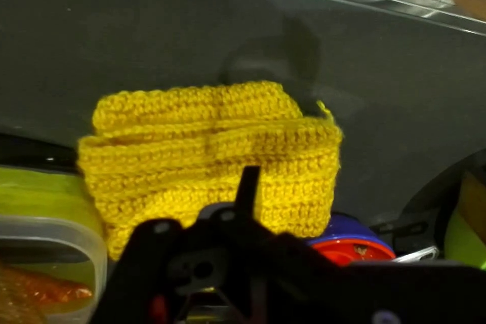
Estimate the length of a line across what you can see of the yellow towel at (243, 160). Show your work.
Actual size ≈ 16.6 cm
Edges: (85, 179), (338, 150)
Apparent size = √((338 − 85)² + (179 − 150)²) = 255 px
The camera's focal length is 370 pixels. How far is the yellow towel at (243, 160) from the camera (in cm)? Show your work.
Distance = focal length × actual size / apparent size = 370 × 16.6 / 255 = 24.1 cm
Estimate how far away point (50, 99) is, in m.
0.24
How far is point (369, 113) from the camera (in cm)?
29.3
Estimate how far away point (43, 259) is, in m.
0.28
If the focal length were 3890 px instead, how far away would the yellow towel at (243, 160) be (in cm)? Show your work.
Distance = focal length × actual size / apparent size = 3890 × 16.6 / 255 = 253.2 cm
